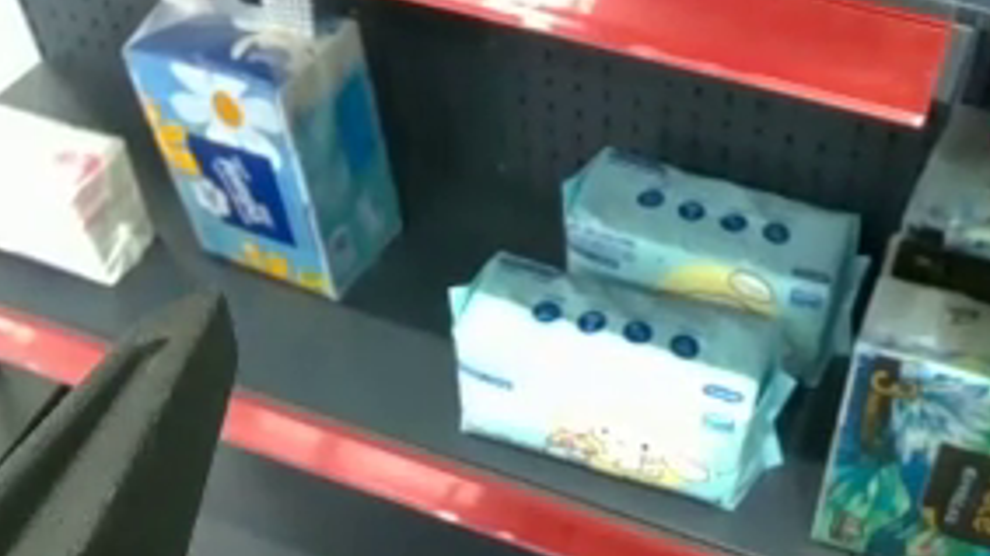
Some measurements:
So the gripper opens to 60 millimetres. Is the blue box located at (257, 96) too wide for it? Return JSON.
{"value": true}

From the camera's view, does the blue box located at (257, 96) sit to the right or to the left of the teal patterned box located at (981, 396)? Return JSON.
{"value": "left"}

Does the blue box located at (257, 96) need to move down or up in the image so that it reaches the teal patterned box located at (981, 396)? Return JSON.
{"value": "down"}

